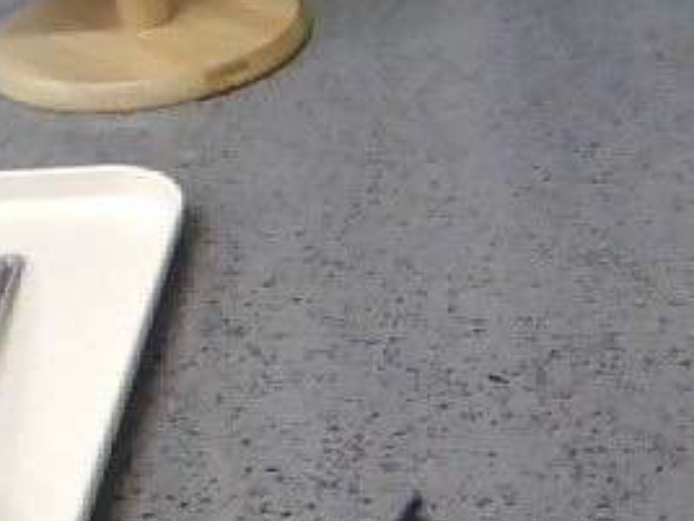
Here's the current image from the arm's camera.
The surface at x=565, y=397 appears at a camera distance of 0.356 meters.
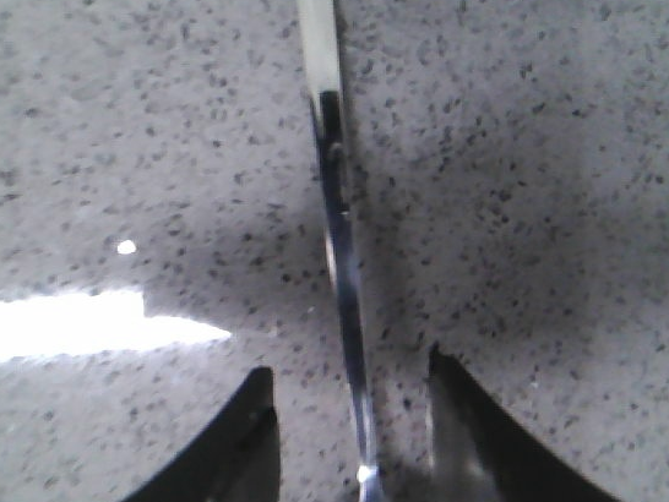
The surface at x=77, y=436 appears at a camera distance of 0.164 meters.
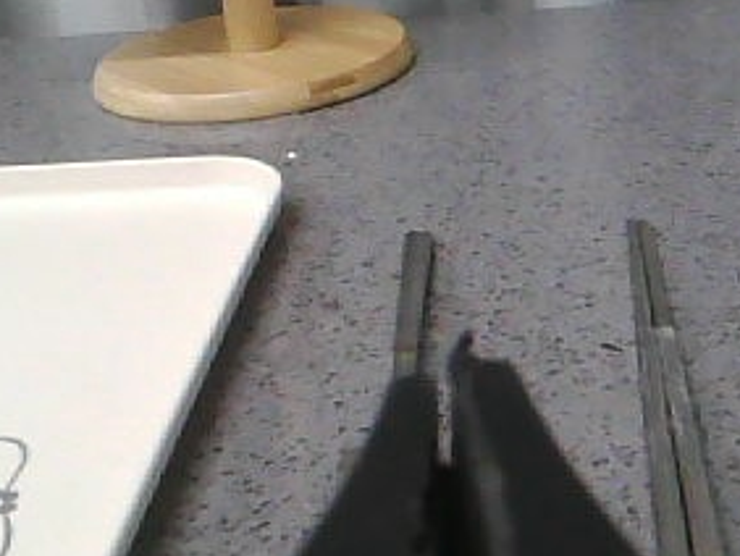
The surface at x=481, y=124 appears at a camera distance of 0.511 meters.
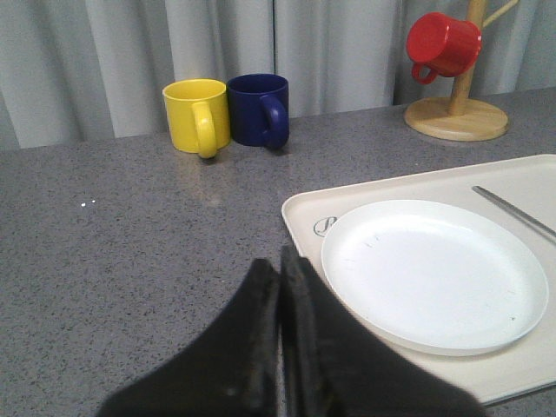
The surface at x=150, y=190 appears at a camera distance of 0.525 meters.
